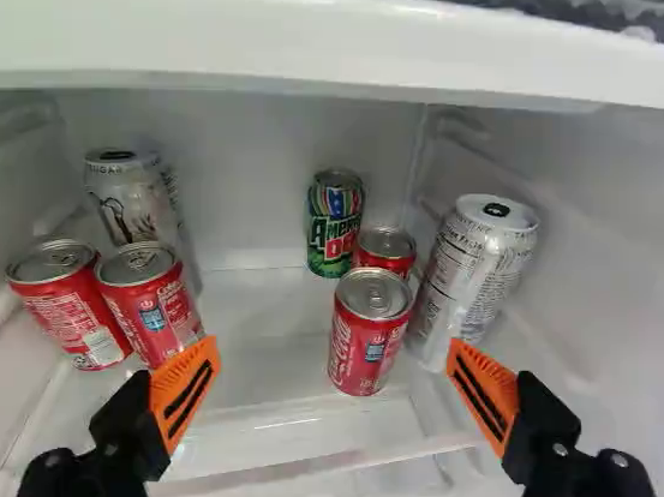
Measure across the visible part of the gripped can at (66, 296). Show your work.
True size: about 11.1 cm
Opposite edges: (40, 243), (103, 368)
Apparent size = sqrt((103 - 40)^2 + (368 - 243)^2) = 140 px
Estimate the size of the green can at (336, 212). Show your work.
True size: about 13.0 cm
Opposite edges: (336, 168), (336, 277)
Apparent size = 277 - 168 = 109 px
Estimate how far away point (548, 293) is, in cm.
20.5
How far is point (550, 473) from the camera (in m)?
0.093
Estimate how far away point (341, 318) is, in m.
0.199
